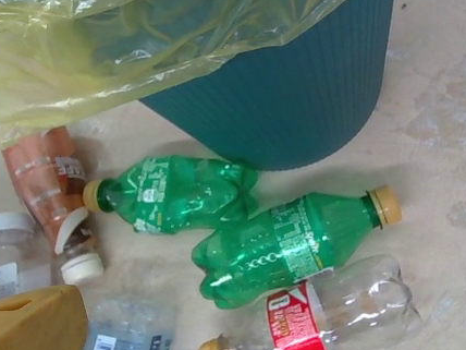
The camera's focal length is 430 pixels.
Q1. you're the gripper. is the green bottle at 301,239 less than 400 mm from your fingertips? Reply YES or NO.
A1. YES

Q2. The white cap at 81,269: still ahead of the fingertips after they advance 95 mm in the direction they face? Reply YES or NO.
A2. YES

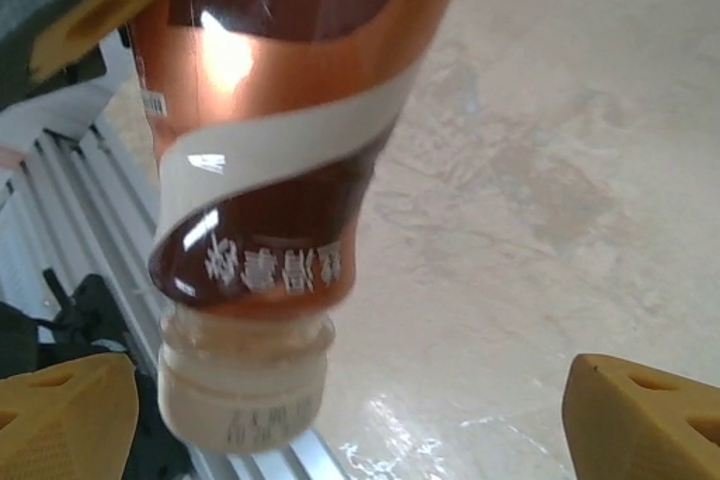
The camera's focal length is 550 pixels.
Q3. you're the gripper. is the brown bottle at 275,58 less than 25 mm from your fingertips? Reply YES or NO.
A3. NO

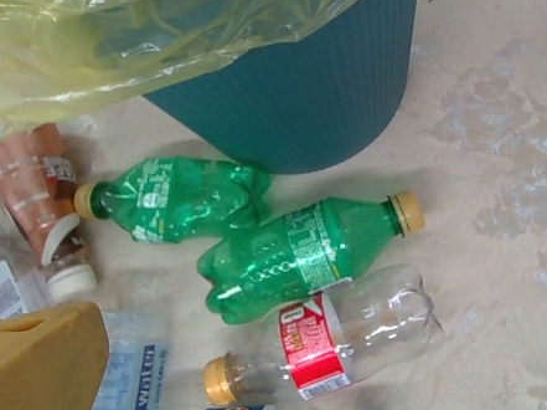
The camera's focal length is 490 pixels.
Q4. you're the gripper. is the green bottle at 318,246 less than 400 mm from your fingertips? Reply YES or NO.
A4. YES

